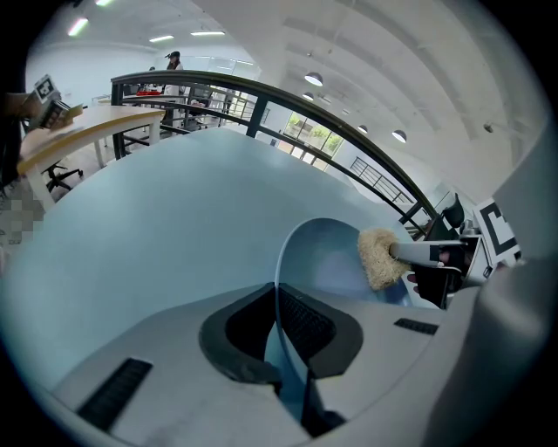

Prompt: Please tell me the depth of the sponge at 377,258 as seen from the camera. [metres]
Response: The camera is separated from the sponge at 377,258 by 0.177 m.

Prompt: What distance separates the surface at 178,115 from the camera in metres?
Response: The surface at 178,115 appears at a camera distance of 1.584 m.

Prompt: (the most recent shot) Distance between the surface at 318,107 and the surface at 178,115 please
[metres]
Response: The segment joining the surface at 318,107 and the surface at 178,115 has a length of 2.505 m.

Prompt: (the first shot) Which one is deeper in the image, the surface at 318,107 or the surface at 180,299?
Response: Between the surface at 318,107 and the surface at 180,299, the one that lies farther from the camera is the surface at 318,107.

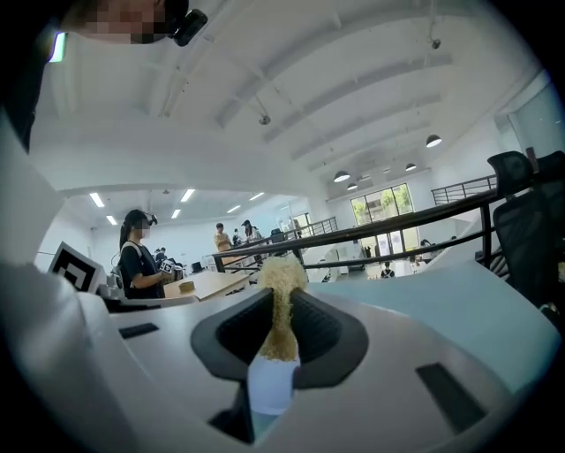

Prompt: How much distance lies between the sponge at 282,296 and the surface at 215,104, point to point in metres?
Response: The sponge at 282,296 and the surface at 215,104 sit about 3.104 m from each other.

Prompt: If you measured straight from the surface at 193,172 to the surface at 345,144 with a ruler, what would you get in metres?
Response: The 3D distance between the surface at 193,172 and the surface at 345,144 comes to 4.807 m.

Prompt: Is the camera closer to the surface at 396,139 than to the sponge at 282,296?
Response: no

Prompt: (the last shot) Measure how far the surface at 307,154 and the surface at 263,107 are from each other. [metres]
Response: The estimated distance from the surface at 263,107 to the surface at 307,154 is 2.844 m.

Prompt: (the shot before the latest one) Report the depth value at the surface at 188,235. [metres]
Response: The surface at 188,235 has a depth from the camera of 0.126 m.

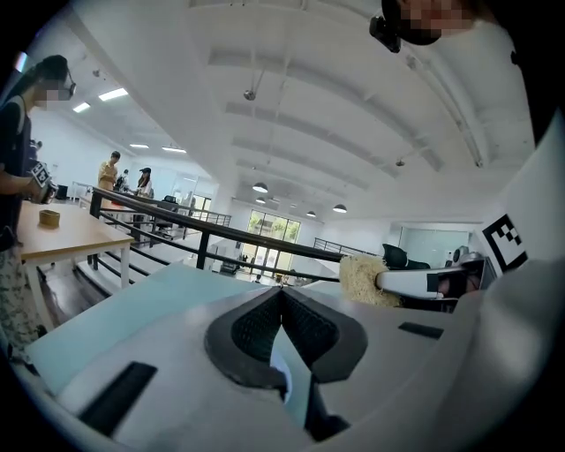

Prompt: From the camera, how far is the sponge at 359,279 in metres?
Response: The sponge at 359,279 has a depth from the camera of 0.154 m.

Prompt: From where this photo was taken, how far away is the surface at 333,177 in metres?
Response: The estimated depth of the surface at 333,177 from the camera is 4.881 m.

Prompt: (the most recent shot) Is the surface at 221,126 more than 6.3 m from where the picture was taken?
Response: no

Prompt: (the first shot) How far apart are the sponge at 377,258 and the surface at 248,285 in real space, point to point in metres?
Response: Between the sponge at 377,258 and the surface at 248,285, the distance is 0.199 m.

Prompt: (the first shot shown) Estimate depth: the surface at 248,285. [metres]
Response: In camera coordinates, the surface at 248,285 has a depth of 0.118 m.

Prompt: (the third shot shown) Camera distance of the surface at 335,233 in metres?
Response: The surface at 335,233 has a depth from the camera of 6.599 m.

